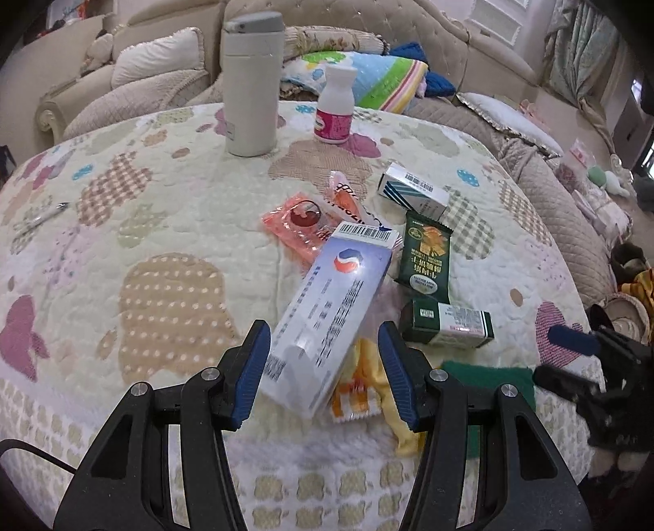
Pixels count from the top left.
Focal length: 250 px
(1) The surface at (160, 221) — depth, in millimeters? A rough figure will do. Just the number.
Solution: 199
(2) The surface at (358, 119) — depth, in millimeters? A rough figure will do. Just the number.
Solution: 369
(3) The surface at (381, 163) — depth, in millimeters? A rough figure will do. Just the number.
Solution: 293
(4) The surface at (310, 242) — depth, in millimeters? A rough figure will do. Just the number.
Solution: 190
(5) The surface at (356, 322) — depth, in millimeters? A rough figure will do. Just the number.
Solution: 132
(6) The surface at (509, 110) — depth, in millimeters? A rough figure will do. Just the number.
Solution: 985
